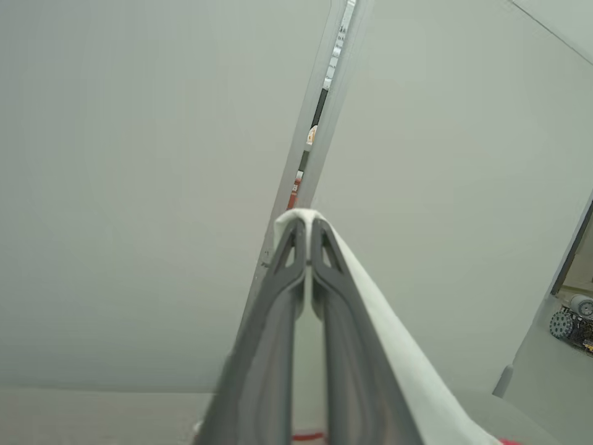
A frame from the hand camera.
does the spot at (280, 48) sit closer to the lens than the spot at (467, 283) does

yes

does the spot at (542, 385) sit closer to the lens than the spot at (408, 239) does

no

does the spot at (559, 25) sit closer to the lens than the spot at (287, 64) does

no

Report the depth value at the spot at (345, 212).

Approximately 72.8 cm.

Please estimate how far the spot at (345, 212) lies from the spot at (280, 48).

It comes to 38.1 cm.

Give an estimate of the distance between the spot at (559, 25) and the spot at (287, 64).

My estimate is 80.0 cm.

Determine the distance from the spot at (408, 239) to the spot at (467, 283).

Roughly 29.1 cm in a straight line.

